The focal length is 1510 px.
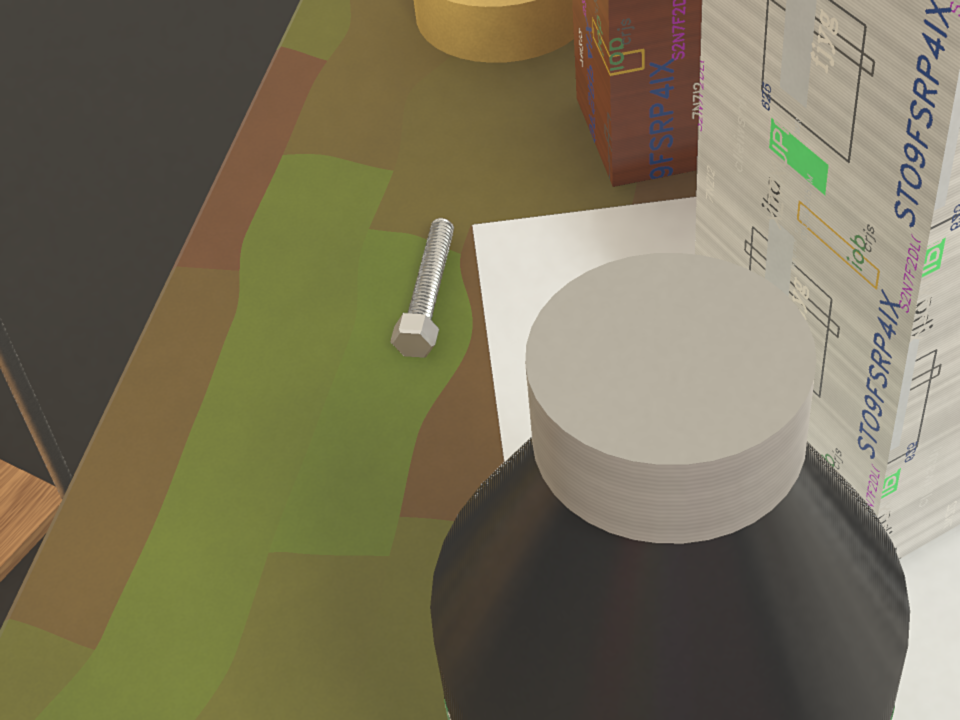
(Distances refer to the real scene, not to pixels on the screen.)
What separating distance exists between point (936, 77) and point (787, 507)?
8.5 cm

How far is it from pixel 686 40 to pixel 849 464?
0.405 feet

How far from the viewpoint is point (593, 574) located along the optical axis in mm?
164

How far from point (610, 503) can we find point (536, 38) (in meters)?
0.297

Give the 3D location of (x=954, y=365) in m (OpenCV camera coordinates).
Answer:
(0.084, 0.001, 0.268)

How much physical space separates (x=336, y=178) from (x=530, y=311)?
0.075 m

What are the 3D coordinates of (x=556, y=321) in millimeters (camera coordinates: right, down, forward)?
(8, -4, 162)

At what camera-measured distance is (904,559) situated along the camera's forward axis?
1.014 ft

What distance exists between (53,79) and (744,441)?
199.3cm

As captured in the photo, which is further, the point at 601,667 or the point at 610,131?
the point at 610,131

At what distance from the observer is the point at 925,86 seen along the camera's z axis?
222 millimetres

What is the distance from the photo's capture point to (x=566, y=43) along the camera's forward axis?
0.439 m

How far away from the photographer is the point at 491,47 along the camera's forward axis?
0.432 m

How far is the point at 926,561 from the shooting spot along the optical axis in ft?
1.011

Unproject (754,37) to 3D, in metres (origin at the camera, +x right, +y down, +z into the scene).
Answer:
(0.047, -0.055, 0.257)

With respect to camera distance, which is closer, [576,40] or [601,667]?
[601,667]

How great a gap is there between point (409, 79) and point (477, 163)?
0.044 m

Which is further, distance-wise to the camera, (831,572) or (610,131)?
(610,131)

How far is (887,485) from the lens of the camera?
0.284 m

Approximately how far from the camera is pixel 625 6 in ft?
1.162

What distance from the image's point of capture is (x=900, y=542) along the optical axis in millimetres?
303
